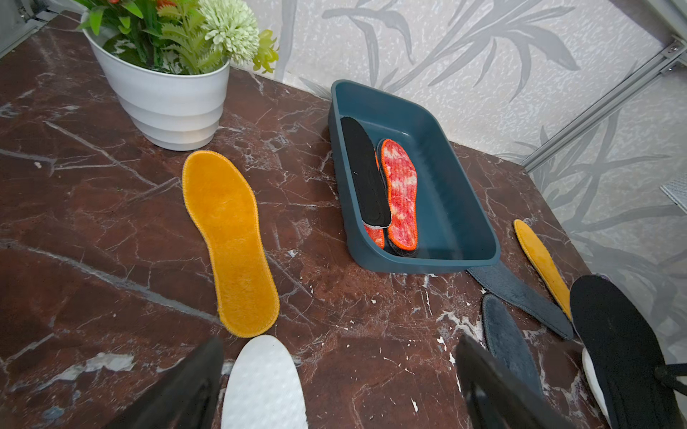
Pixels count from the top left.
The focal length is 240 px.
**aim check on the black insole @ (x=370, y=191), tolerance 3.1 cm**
no

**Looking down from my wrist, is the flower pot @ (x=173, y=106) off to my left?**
yes

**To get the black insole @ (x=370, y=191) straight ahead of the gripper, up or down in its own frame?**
down

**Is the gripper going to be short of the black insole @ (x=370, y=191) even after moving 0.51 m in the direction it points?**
no

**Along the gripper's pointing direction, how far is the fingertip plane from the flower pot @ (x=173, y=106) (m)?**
0.218

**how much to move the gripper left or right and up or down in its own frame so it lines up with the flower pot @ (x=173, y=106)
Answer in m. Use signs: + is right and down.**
[-0.182, -0.067]

